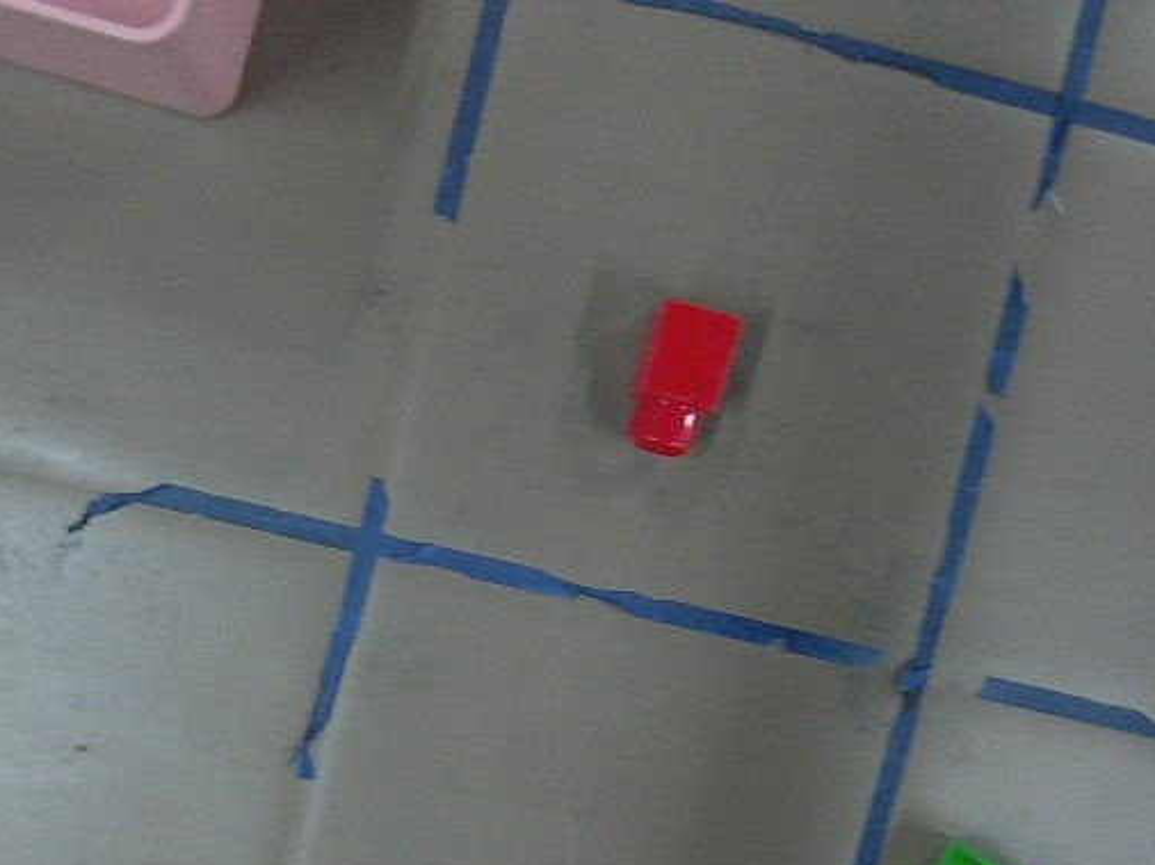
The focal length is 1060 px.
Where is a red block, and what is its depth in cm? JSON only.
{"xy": [697, 341], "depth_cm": 40.3}
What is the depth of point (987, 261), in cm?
43.8
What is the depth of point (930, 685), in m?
0.450
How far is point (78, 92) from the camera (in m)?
0.419
